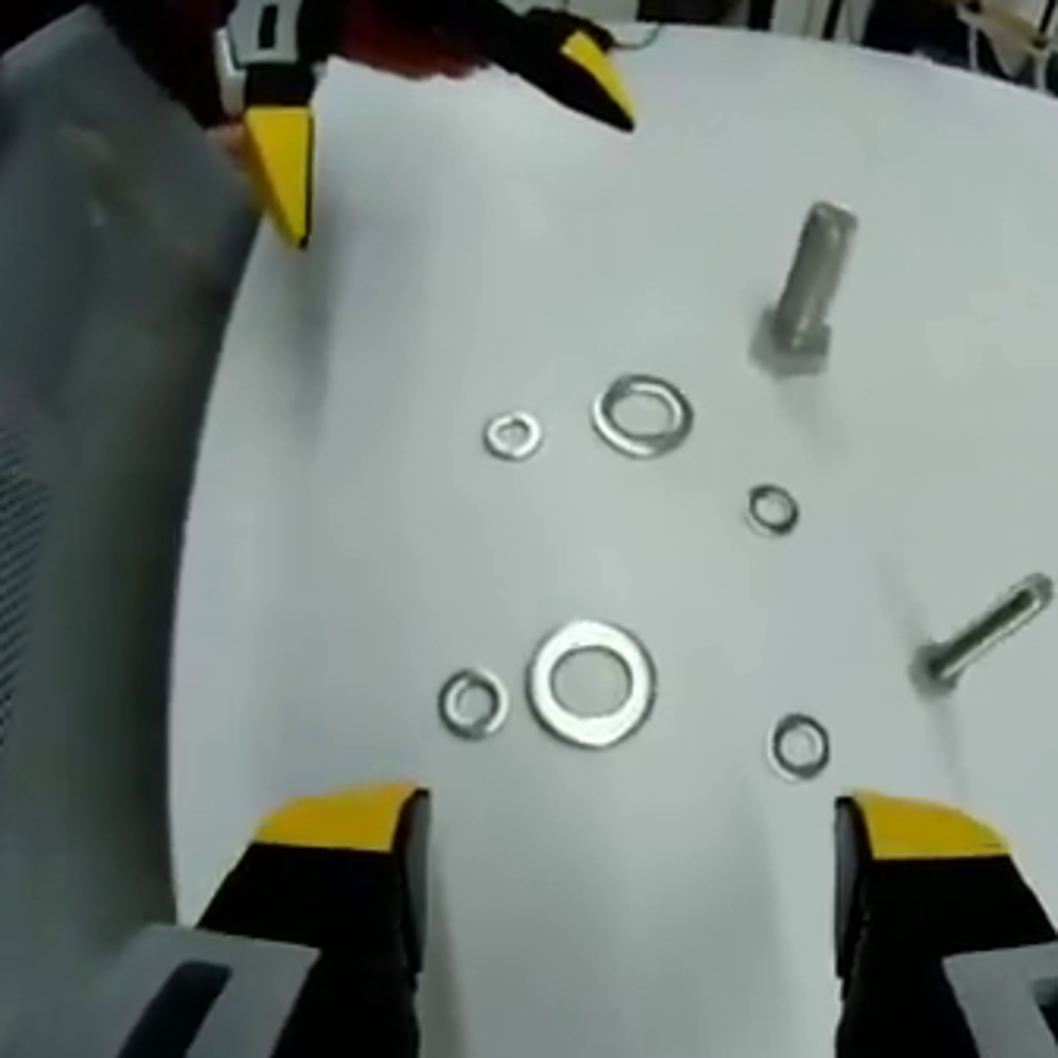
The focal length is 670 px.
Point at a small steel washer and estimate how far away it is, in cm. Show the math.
Position in the image: (596, 732)
Endpoints: (546, 728), (635, 639)
Span in pixels = √((635 − 546)² + (728 − 639)²) = 126 px
Actual span ≈ 3.6 cm
Distance = focal length × actual span ÷ span in pixels = 670 × 3.6 ÷ 126 = 19.1 cm
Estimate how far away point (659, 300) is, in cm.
27.0
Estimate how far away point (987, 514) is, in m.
0.223
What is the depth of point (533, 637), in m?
0.189
